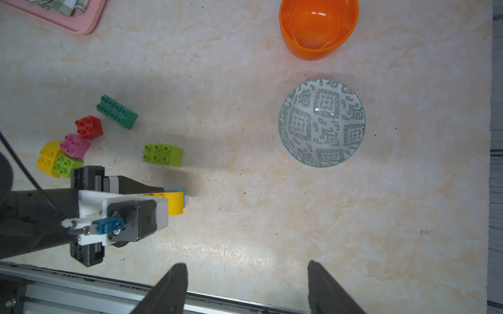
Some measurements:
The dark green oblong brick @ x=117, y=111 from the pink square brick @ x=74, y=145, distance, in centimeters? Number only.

9.7

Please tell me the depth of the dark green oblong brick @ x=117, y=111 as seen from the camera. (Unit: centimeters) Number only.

31.6

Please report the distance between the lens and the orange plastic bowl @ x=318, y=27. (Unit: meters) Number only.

0.283

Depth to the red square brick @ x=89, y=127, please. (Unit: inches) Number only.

12.5

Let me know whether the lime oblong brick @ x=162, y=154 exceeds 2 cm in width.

yes

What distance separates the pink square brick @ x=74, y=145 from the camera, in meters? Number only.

0.319

